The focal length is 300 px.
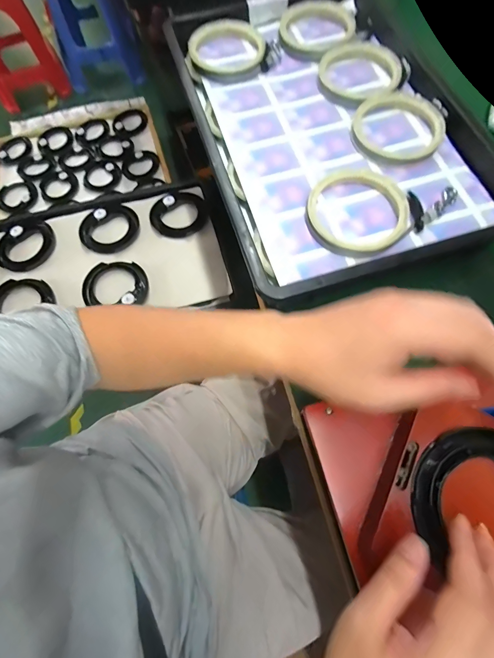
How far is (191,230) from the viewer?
696 millimetres

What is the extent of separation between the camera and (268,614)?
0.444 m

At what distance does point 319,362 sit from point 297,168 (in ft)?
1.081

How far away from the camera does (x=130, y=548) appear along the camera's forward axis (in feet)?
1.061

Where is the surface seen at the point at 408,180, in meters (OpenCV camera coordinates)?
(0.221, -0.203, 0.412)

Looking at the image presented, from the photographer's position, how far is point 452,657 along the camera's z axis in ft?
0.564

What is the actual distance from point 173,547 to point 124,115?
1401mm

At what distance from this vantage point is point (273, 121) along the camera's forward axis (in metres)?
0.456

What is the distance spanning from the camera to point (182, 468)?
46.2cm

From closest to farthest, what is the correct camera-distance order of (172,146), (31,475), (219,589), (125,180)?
(31,475) < (219,589) < (125,180) < (172,146)

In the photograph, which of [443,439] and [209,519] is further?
[209,519]

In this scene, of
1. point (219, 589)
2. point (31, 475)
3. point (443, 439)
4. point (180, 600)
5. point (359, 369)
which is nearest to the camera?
point (359, 369)

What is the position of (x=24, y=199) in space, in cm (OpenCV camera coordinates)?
(-76.3, -44.4, 103.2)

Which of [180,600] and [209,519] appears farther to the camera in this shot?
[209,519]

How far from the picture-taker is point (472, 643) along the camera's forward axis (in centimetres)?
17.4

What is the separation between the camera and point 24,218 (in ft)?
2.370

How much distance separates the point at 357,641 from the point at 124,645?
0.700ft

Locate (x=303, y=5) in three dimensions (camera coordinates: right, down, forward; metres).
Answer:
(0.096, -0.553, 0.514)

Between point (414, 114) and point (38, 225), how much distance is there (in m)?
0.783

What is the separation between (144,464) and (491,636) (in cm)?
40.6

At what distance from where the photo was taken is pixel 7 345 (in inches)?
8.66

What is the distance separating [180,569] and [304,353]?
33.7cm

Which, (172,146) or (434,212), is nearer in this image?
(434,212)
